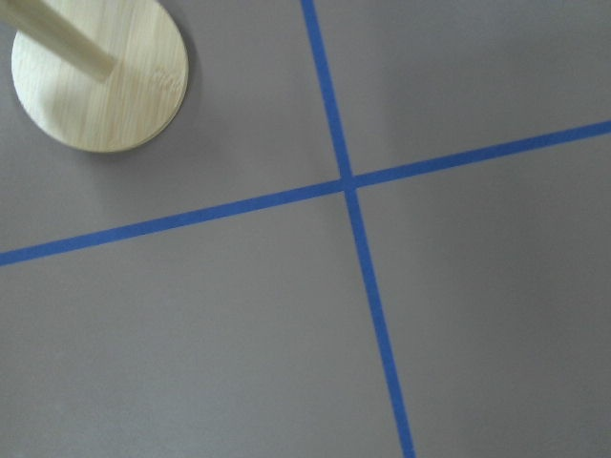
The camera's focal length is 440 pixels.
point (x=246, y=260) camera range = 0.35 m
estimated depth of point (x=246, y=292) = 0.35 m
point (x=181, y=347) depth (from camera) = 0.35 m
range to point (x=482, y=410) = 0.36 m
